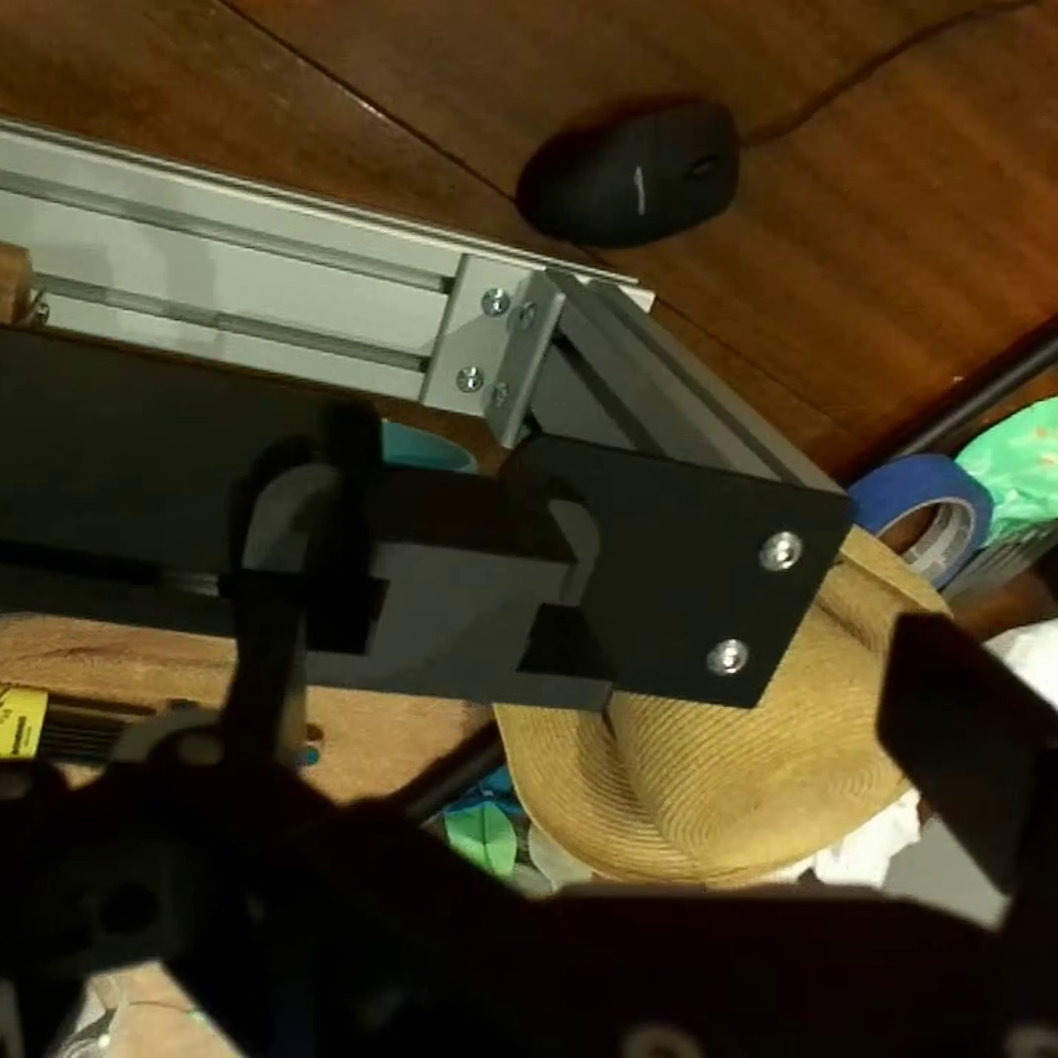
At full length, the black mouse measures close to 107 mm.
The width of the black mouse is 58 mm.
